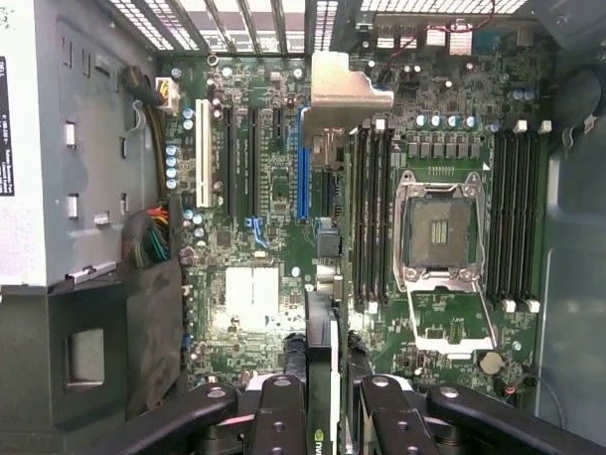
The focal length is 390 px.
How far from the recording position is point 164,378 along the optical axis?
0.281m

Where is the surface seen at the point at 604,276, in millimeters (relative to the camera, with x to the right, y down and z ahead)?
(208, 34, 266)

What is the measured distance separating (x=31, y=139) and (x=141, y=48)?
14.4cm

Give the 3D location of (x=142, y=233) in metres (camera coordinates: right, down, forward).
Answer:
(-0.110, 0.004, 0.268)

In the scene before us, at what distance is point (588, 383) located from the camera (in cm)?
27.7

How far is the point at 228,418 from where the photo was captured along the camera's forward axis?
94mm

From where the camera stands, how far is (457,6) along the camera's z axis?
0.892ft

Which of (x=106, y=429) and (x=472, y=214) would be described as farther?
(x=472, y=214)

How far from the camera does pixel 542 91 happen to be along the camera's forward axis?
322mm

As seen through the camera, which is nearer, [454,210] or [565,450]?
[565,450]

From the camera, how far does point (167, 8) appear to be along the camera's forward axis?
9.38 inches

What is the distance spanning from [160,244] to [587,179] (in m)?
0.324

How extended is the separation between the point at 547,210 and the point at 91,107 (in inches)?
13.80

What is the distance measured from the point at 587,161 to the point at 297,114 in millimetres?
223

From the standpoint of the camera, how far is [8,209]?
0.609 feet

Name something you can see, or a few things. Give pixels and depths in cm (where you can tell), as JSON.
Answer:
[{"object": "bracket", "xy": [347, 87]}, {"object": "open CPU socket", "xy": [442, 231], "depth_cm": 33.0}, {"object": "card", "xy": [325, 316], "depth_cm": 14.7}, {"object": "green motherboard", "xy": [255, 295], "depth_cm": 33.1}]

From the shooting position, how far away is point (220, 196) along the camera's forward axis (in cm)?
32.8

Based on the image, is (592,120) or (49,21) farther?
(592,120)
